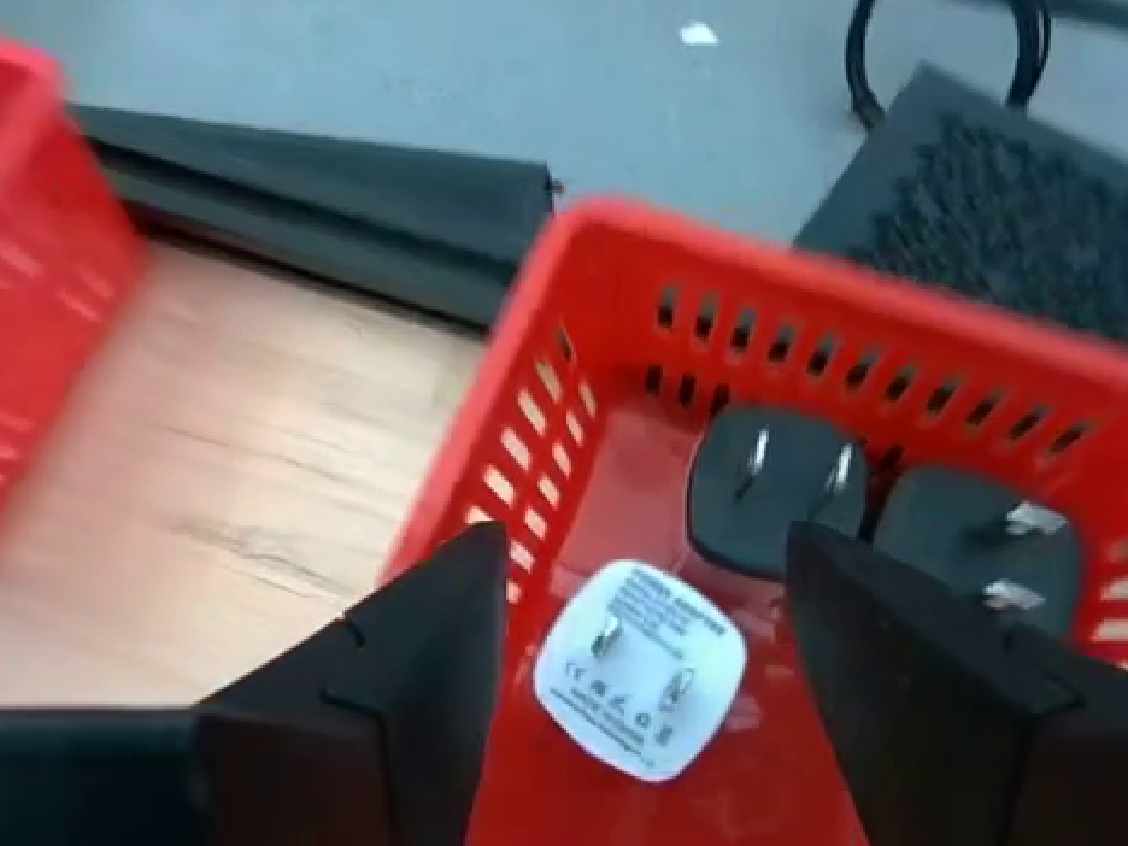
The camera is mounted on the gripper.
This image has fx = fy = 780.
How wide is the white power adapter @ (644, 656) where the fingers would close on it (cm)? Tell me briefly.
From the image, the width of the white power adapter @ (644, 656) is estimated at 3 centimetres.

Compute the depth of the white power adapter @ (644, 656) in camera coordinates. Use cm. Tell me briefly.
The estimated depth of the white power adapter @ (644, 656) from the camera is 12 centimetres.

